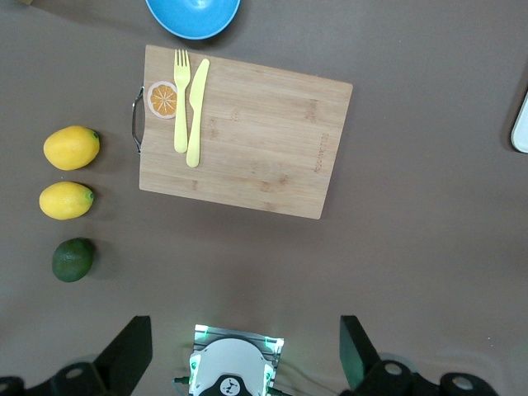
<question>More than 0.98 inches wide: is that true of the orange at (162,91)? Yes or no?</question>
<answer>Yes</answer>
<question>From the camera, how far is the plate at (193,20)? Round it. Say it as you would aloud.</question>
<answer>Eighteen inches</answer>
